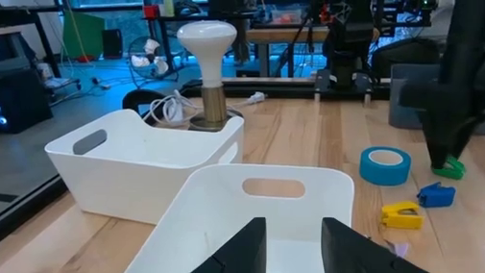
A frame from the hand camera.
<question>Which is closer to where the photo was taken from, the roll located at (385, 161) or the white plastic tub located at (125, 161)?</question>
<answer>The white plastic tub is closer to the camera.</answer>
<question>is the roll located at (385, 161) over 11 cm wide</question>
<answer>No</answer>
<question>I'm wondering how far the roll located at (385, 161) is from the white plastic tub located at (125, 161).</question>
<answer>Somewhere around 30.2 cm.</answer>
